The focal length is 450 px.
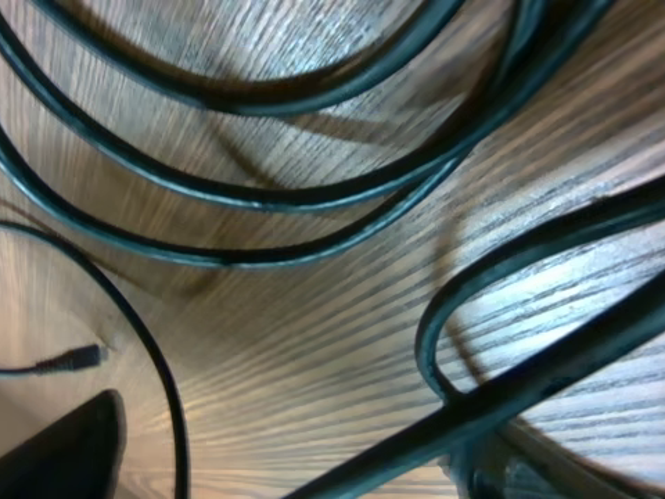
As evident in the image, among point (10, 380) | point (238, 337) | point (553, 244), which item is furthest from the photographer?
point (10, 380)

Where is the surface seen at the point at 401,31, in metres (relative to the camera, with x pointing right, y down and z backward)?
(0.013, -0.043, -0.090)

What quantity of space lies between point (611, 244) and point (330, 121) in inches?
2.68

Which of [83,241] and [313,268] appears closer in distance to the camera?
[313,268]

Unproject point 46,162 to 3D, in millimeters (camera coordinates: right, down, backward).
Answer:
(-120, -36, -177)

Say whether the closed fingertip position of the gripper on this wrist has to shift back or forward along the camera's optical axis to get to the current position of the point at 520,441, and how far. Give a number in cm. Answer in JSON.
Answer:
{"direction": "back", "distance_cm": 2.0}

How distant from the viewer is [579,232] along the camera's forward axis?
10.2cm

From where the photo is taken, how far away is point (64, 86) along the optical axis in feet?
0.463

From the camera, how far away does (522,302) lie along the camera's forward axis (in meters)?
0.123

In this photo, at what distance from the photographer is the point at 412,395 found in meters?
0.174

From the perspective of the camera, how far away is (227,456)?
34.3 centimetres

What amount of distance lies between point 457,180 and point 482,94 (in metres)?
0.021

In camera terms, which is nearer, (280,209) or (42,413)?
(280,209)

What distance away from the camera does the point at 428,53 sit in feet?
0.298

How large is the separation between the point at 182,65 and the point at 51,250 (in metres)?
0.171

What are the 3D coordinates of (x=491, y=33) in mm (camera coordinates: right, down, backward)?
(29, -39, -84)

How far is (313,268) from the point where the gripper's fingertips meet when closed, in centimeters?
6.2

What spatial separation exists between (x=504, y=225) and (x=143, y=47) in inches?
4.12

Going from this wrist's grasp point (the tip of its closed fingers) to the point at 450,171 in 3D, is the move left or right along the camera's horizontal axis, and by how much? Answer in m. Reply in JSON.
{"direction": "right", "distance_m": 0.035}

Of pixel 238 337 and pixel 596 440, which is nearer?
pixel 596 440

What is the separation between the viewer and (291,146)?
0.393 feet

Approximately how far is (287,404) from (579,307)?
0.154 metres

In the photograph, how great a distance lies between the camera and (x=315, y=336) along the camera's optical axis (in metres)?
0.176

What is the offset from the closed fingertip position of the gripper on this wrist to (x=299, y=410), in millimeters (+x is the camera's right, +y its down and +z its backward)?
(-8, 48, -134)

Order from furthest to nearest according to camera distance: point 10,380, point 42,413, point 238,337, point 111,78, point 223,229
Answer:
point 42,413
point 10,380
point 238,337
point 223,229
point 111,78

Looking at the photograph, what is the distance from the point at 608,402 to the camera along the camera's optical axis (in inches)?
5.26

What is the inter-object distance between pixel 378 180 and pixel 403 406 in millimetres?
111
